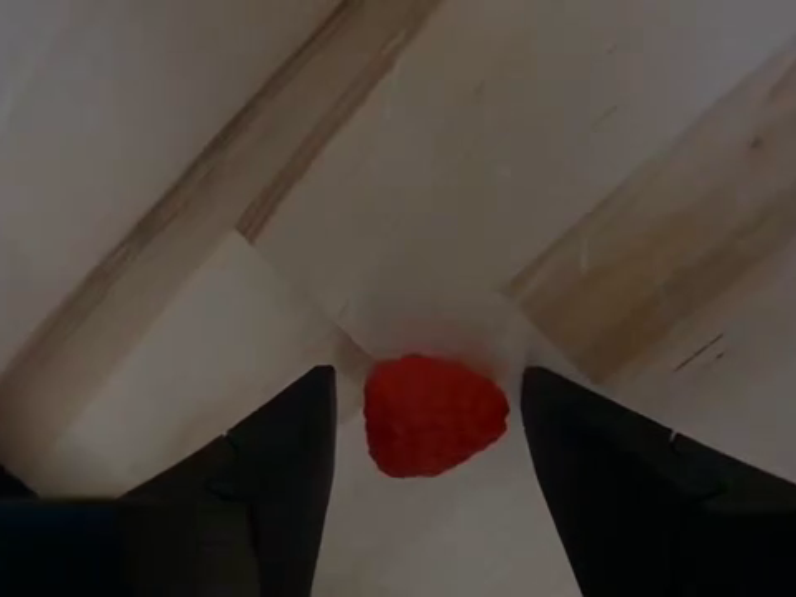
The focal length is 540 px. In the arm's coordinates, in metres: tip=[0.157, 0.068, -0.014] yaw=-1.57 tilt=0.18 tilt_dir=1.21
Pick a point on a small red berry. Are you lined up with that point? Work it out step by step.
Small red berry: at (431, 417)
Going straight down, the gripper lands at: (431, 397)
Offset right in the picture ≈ 0.001 m
Offset up in the picture ≈ 0.002 m
Picture right, in the arm's axes = (cos(yaw), sin(yaw)) = (cos(-1.57), sin(-1.57)) = (0.001, -1.000)
Picture up, in the arm's axes = (-sin(yaw), cos(yaw)) = (1.000, 0.001)
Move = offset right × picture right + offset up × picture up = 0.001 × (0.001, -1.000) + 0.002 × (1.000, 0.001) = (0.002, -0.001) m
New position = tip + move = (0.157, 0.068) + (0.002, -0.001) = (0.159, 0.067) m
Length of the move = √(0.002² + (-0.001)²) = 0.002 m
Lined up (within 0.02 m)? 0.002 < 0.02, so yes
